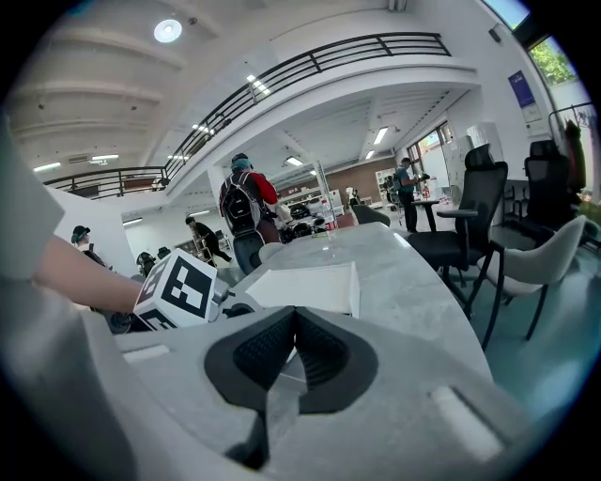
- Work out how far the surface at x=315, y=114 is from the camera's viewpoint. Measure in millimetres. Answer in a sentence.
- I'd say 1841 mm.
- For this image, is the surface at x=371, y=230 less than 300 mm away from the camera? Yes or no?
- No
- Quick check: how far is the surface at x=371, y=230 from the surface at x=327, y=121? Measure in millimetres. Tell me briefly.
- Around 3009 mm, point to point.
